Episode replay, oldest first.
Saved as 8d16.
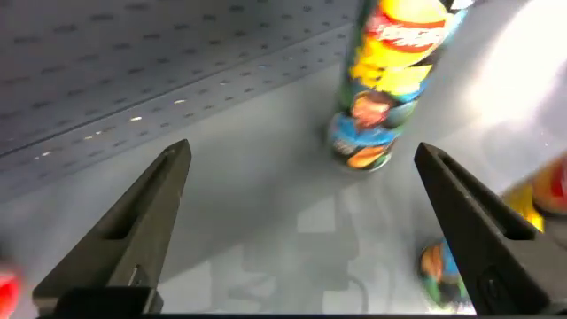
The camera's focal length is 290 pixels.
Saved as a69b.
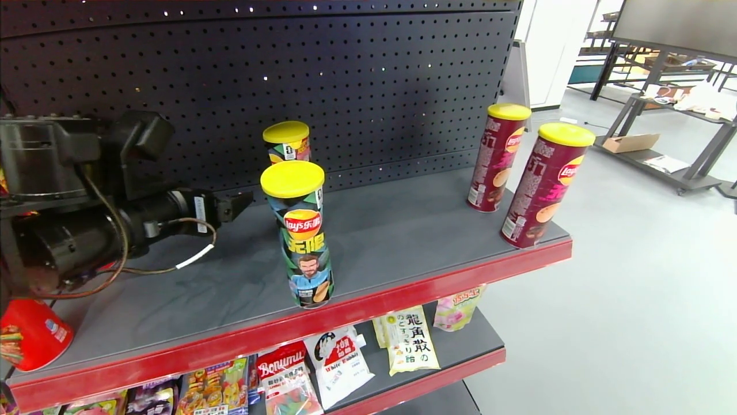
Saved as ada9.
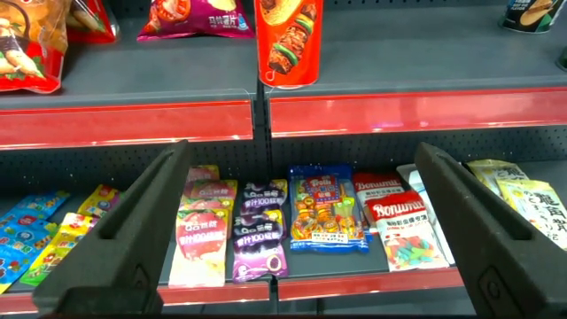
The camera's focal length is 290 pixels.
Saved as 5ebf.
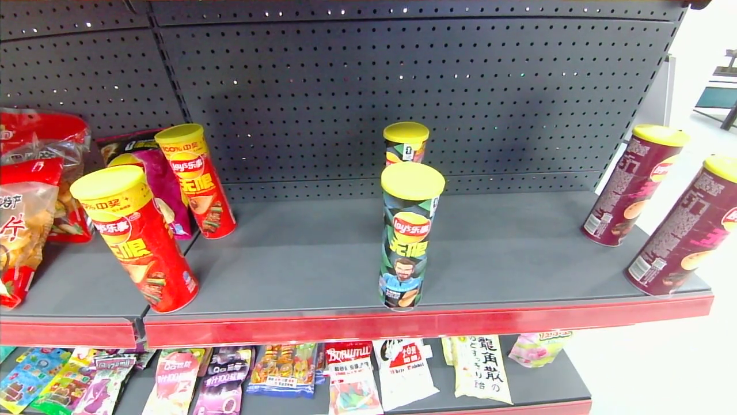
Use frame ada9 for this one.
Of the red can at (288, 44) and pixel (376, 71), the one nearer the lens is the red can at (288, 44).
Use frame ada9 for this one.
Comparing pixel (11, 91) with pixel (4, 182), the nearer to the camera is pixel (11, 91).
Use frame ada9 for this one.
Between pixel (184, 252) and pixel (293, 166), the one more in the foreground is pixel (184, 252).
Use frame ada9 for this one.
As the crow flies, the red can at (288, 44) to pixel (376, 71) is 11 cm.
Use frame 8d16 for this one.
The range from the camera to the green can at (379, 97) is 21 cm.
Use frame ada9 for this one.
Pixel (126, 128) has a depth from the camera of 29 cm.
